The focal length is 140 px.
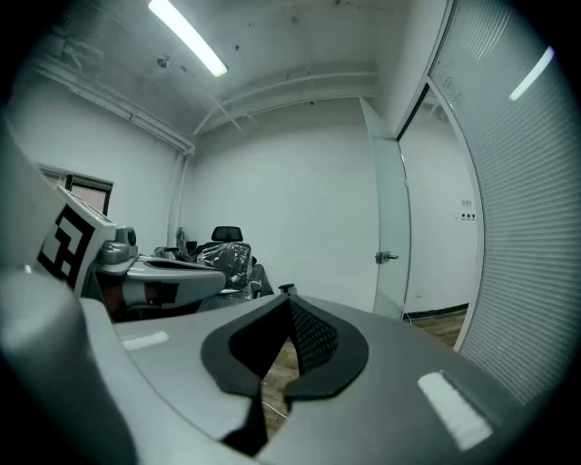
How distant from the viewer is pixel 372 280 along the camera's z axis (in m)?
1.454

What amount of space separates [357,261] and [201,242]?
2.364 m

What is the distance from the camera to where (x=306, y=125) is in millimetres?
1729

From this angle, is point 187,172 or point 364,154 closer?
point 364,154

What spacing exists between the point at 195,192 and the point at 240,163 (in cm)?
103.9

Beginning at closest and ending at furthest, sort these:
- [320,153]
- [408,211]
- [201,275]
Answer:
[201,275], [408,211], [320,153]

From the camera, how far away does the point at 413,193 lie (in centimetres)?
116.5

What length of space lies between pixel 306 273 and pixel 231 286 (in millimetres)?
891

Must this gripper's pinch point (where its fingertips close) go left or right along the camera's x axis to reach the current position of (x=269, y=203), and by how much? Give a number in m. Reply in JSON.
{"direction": "left", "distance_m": 0.297}

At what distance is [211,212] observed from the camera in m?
2.046

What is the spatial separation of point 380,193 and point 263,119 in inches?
88.53

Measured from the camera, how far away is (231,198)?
1.967m

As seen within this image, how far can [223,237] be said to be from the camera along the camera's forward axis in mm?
1334

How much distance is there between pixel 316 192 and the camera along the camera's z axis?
65.74 inches

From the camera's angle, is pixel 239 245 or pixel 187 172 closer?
pixel 239 245

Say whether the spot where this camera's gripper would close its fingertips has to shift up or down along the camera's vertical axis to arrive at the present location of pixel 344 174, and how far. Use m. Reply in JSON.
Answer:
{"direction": "up", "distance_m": 0.743}

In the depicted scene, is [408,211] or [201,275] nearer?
[201,275]

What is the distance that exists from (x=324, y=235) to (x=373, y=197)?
29.94 inches

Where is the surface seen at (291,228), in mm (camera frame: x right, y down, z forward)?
(2, -18, 1732)

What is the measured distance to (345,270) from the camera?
1.553 meters

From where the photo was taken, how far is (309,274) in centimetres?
166.3

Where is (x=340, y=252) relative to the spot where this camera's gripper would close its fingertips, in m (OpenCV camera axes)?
(0.595, 0.212, 1.469)

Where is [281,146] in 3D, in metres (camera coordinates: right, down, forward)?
(-0.142, -1.204, 1.805)

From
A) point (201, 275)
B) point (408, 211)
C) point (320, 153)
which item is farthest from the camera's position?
point (320, 153)

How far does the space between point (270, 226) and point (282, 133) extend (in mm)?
1406

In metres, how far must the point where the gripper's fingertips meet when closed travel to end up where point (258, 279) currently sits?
1.648

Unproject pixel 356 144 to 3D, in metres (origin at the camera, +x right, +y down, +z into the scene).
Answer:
(0.858, -1.130, 1.553)
